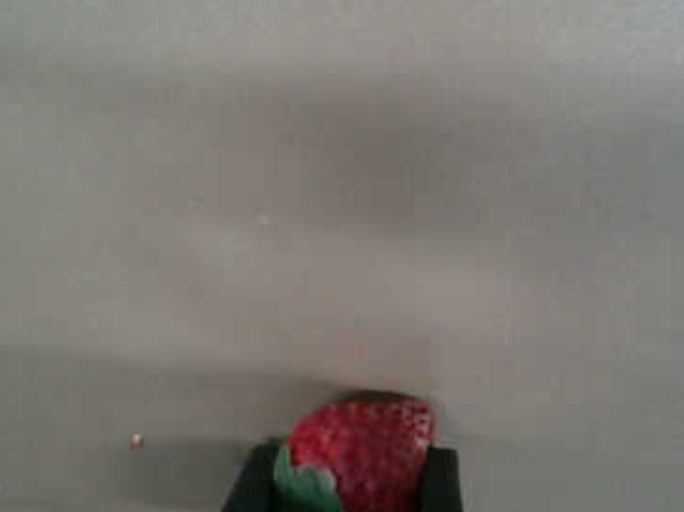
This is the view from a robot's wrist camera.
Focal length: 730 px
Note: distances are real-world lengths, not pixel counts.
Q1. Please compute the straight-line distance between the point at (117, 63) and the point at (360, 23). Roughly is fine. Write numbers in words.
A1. two inches

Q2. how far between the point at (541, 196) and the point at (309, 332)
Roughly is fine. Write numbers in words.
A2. two inches

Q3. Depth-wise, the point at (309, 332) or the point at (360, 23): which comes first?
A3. the point at (360, 23)

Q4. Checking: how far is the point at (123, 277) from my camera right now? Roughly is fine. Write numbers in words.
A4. six inches

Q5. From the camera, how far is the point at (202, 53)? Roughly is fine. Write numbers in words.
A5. five inches

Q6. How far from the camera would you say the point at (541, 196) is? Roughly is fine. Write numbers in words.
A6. six inches

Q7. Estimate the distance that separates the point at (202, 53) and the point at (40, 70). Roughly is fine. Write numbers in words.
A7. one inch

